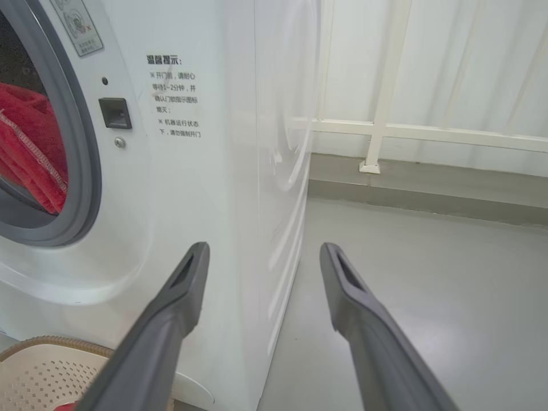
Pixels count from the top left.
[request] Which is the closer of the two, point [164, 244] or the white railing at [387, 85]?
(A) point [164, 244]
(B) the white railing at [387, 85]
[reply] (A)
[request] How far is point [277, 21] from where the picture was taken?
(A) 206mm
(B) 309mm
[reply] (A)
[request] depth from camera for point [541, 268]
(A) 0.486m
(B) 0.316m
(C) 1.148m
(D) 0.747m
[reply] (D)
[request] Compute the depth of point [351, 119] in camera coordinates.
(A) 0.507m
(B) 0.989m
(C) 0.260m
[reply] (B)
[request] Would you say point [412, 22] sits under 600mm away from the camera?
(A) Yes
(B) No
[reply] (B)
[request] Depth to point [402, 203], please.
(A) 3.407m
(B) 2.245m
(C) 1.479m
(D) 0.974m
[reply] (D)
